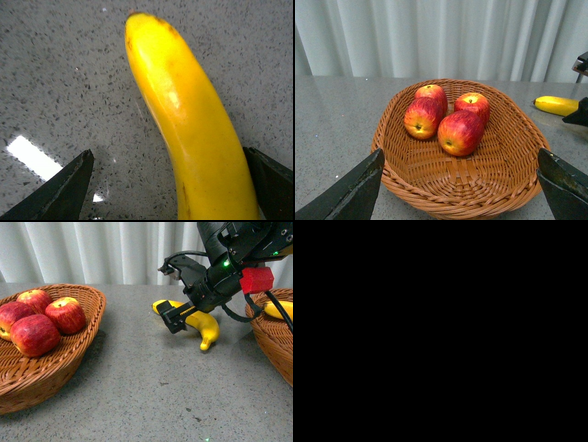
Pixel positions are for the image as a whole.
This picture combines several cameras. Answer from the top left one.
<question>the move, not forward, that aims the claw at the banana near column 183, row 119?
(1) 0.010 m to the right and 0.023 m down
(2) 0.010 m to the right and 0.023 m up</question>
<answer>2</answer>
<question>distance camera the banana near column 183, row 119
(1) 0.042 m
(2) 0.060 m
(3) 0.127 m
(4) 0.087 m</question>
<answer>4</answer>
